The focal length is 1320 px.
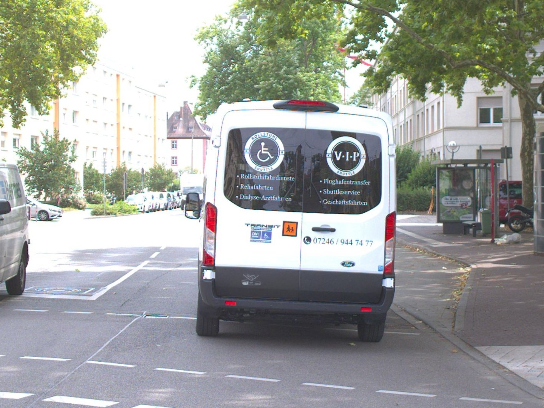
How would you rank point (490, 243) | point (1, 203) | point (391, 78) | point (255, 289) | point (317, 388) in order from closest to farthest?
point (317, 388)
point (255, 289)
point (1, 203)
point (490, 243)
point (391, 78)

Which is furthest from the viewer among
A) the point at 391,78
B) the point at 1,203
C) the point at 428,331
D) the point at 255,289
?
the point at 391,78

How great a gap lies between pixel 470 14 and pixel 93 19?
25296 millimetres

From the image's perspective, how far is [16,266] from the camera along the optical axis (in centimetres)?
1765

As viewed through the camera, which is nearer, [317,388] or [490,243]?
[317,388]

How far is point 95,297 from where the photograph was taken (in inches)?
754

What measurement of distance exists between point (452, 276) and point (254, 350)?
14182mm

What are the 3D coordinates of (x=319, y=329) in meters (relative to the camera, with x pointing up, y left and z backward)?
(-1.29, -0.49, -13.72)

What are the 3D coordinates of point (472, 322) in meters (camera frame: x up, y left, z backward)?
(-1.43, -2.42, -16.04)

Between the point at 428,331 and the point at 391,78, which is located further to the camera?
the point at 391,78

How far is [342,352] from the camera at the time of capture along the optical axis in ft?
44.0

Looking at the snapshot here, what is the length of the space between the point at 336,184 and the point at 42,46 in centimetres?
3946

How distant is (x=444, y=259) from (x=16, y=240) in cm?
1700

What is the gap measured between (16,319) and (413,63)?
3279 centimetres

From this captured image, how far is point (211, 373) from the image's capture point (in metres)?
11.4

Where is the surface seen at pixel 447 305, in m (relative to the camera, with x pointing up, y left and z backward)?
(-1.45, -2.52, -19.04)

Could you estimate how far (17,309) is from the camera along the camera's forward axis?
1695 centimetres

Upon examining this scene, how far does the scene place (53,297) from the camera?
19.0 m

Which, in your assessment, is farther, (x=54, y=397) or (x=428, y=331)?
(x=428, y=331)

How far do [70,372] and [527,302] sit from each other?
8748mm

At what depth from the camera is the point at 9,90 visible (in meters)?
64.6

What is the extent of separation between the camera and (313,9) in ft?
125

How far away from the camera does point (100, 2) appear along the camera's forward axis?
59295 millimetres
